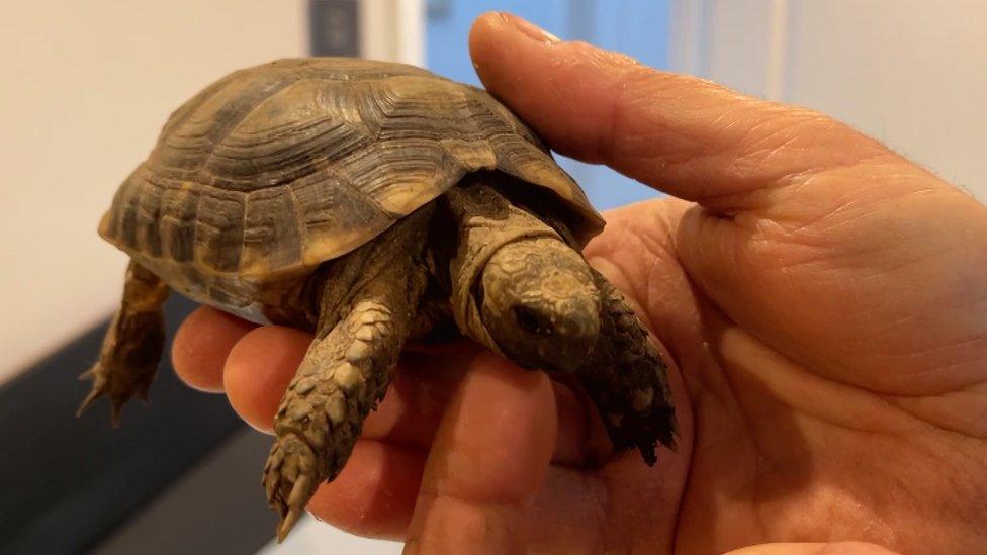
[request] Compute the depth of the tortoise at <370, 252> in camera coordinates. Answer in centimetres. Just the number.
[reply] 25
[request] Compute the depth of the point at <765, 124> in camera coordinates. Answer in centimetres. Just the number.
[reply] 27
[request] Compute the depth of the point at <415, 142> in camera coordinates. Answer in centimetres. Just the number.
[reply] 25
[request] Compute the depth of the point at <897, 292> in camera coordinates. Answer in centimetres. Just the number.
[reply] 25
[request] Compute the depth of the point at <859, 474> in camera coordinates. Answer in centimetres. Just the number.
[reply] 25
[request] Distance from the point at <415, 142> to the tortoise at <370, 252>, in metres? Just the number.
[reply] 0.02
